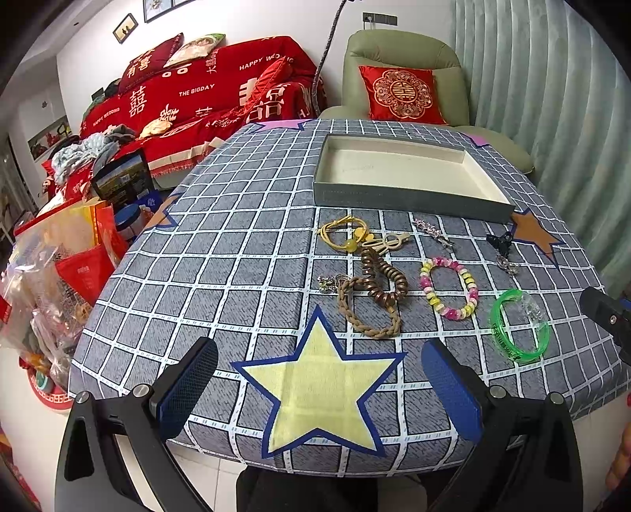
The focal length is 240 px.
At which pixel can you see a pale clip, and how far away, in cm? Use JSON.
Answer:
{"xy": [386, 242], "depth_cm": 25.5}

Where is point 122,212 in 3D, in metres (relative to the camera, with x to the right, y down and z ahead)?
(-0.497, -0.144, 0.458)

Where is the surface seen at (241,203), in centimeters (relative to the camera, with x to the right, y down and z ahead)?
(-10.9, -9.4, 32.6)

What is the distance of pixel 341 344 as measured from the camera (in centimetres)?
18.7

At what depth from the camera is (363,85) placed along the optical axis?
1.03 meters

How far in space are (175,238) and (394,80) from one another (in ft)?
4.17

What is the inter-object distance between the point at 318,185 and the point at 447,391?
0.863 feet

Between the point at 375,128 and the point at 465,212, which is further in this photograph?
the point at 375,128

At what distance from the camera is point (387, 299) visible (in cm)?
19.8

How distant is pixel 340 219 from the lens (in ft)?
0.91

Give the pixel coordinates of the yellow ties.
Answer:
(338, 232)

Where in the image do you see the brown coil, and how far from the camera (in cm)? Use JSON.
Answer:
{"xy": [382, 280], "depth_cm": 22.7}

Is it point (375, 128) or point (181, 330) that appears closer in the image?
point (181, 330)

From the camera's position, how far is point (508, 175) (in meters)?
0.41

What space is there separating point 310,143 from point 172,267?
1.243 ft

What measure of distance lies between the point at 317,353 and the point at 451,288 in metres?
0.14

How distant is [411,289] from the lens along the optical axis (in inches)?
8.56

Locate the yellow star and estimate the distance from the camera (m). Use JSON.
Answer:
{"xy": [319, 398], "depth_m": 0.159}

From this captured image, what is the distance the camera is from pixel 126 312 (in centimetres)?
20.8

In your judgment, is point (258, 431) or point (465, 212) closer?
point (258, 431)

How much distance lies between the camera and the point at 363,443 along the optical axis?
132mm

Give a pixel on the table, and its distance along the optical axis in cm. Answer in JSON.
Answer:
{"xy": [236, 256], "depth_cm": 25.8}

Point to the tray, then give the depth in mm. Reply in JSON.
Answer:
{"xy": [409, 197], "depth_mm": 279}
